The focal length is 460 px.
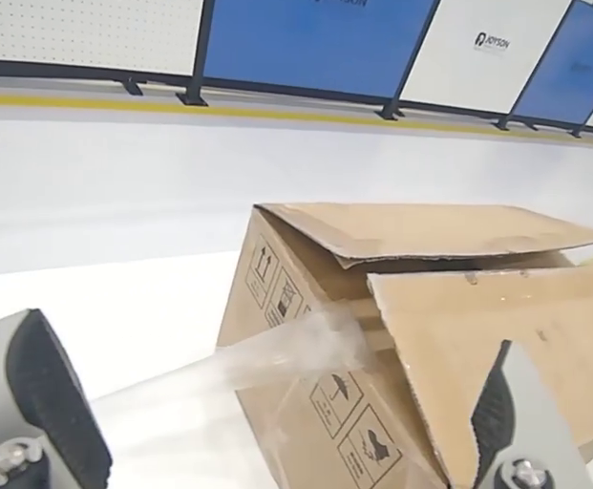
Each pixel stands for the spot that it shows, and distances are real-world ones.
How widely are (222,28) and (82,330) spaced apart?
2292 millimetres

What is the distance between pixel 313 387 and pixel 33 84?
234.6cm

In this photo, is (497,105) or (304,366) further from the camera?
(497,105)

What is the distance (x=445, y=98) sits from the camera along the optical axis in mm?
3515

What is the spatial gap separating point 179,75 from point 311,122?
31.22 inches

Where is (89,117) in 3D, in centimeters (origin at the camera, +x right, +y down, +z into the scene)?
(-89.4, -54.6, 202.6)

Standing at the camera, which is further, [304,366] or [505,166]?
[505,166]

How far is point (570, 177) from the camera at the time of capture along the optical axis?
3.605 metres

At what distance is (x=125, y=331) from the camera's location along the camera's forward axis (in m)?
0.414

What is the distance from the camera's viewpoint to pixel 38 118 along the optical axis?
189.5 cm

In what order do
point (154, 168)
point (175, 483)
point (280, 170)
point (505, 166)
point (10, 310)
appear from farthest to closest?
point (505, 166) > point (280, 170) > point (154, 168) > point (10, 310) > point (175, 483)

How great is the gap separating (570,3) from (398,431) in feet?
13.920

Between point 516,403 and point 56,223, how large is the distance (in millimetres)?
1548

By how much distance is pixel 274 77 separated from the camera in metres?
2.708

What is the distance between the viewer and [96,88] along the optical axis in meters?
2.273

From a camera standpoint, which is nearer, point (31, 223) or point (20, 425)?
point (20, 425)

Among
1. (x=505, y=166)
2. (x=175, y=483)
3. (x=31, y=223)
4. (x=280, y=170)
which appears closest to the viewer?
(x=175, y=483)

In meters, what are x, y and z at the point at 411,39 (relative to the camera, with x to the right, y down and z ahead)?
(0.697, -1.240, 3.035)

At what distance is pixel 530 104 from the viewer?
160.84 inches

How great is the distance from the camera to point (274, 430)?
1.075ft

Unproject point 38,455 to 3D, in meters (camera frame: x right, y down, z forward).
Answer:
(-0.045, 0.036, 0.072)

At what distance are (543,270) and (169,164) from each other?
176.1 cm

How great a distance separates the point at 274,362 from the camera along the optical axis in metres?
0.255
